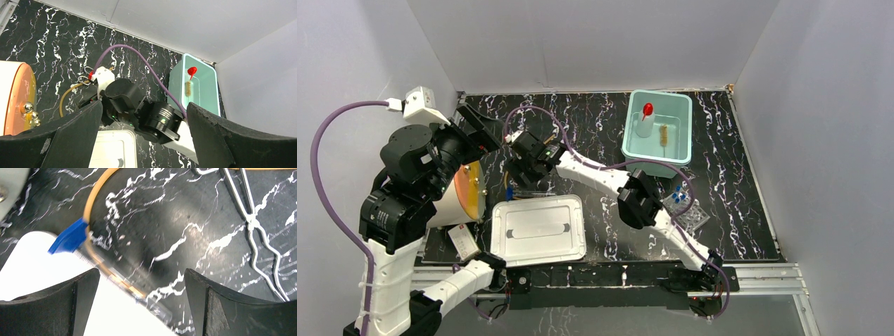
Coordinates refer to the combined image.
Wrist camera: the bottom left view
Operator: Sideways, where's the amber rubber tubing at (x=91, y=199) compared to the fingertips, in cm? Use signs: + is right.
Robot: -6.2
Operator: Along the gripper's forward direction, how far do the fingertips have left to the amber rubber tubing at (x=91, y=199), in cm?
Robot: 9.1
